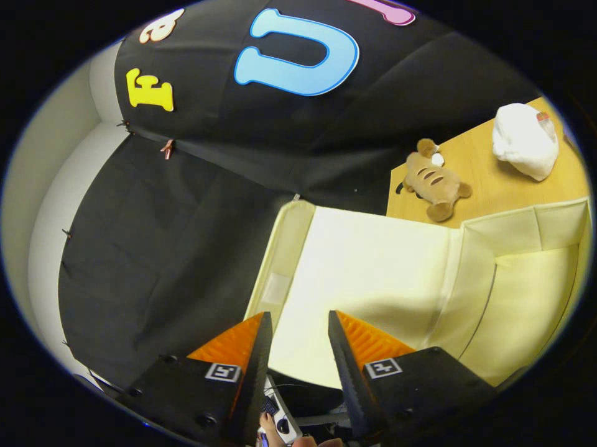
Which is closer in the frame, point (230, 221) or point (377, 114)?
point (377, 114)

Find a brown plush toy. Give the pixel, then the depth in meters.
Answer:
[435,180], 0.370 meters

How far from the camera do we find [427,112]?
1.308ft

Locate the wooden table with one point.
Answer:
(487, 180)

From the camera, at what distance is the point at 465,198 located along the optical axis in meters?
0.329

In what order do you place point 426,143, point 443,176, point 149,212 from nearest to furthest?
point 443,176
point 426,143
point 149,212

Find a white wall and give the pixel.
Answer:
[39,217]

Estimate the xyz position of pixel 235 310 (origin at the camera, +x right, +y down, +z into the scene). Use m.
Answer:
(-0.274, 0.427, 0.778)

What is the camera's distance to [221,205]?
0.883m

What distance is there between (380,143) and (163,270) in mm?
1041

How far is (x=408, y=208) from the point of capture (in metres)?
0.514

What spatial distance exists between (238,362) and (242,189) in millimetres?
917

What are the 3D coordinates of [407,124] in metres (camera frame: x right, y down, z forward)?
(0.320, -0.343, 0.476)

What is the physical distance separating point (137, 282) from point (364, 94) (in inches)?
47.58

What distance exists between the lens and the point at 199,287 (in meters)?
0.767

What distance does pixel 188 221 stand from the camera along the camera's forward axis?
32.76 inches

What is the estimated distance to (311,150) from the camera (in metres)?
0.741

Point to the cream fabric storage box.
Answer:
[523,298]

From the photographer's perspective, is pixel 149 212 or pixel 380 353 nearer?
pixel 380 353

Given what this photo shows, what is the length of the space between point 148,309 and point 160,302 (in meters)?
0.092

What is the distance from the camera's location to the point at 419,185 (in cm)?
42.3
